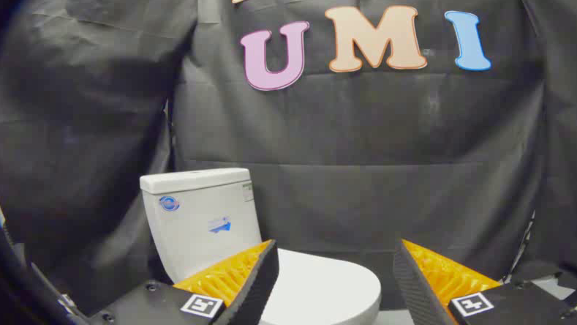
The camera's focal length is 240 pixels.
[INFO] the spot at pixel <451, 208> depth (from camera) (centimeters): 68
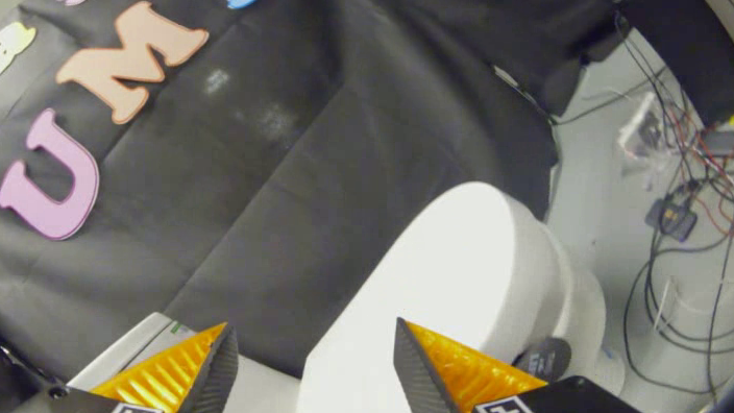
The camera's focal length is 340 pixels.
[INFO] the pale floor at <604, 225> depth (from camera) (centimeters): 54
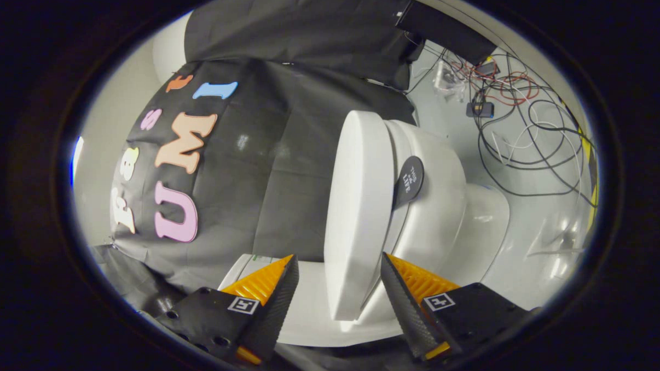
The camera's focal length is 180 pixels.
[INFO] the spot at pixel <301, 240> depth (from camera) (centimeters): 66
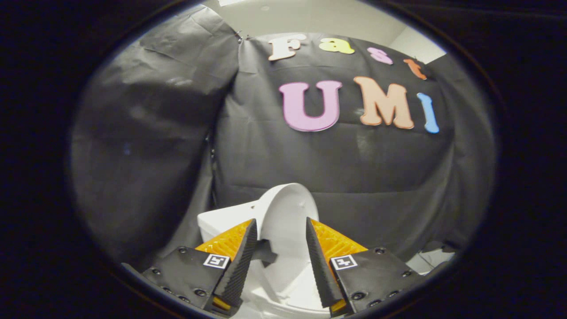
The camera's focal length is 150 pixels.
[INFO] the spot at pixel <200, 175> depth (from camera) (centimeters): 59
